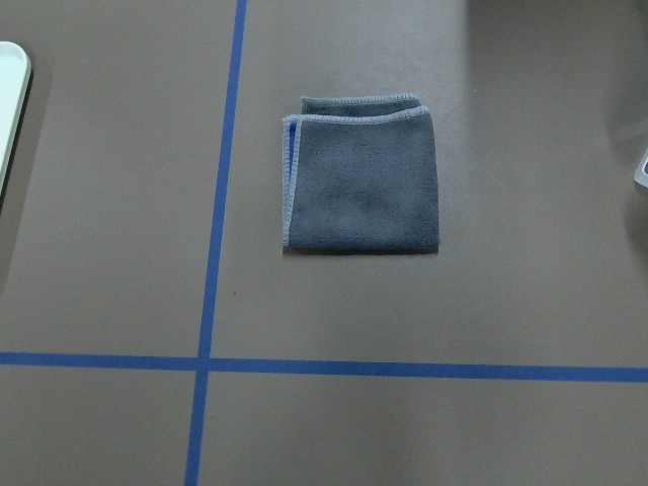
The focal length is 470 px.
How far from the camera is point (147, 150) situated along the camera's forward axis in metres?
0.43

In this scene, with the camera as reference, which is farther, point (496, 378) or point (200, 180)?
point (200, 180)

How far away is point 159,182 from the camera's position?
41.7cm

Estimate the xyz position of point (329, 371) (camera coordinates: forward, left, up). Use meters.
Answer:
(0.357, -0.003, -0.099)

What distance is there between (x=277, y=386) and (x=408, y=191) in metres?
0.18

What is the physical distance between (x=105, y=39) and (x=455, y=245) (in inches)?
15.49

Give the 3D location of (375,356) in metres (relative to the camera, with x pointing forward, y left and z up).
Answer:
(0.356, -0.038, -0.088)

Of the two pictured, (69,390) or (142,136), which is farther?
(142,136)

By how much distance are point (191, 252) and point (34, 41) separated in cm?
29.5

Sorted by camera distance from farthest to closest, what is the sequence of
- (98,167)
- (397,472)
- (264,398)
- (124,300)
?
(98,167) → (124,300) → (264,398) → (397,472)

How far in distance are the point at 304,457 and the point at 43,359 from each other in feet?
0.75

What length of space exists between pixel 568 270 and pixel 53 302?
0.42 metres

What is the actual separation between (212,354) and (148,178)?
16.8cm

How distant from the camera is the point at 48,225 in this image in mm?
418

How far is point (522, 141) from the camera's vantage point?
1.278ft

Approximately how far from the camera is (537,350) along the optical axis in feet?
1.13

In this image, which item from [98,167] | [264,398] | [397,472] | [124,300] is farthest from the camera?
[98,167]

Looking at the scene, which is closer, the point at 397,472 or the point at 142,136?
the point at 397,472

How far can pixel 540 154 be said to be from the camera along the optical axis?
38.4 cm

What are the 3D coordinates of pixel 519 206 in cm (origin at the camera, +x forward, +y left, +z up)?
(37.5, -15.6, 2.8)

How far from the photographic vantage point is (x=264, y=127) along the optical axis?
420mm

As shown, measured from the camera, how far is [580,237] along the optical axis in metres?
0.36

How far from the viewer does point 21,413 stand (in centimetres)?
37.5
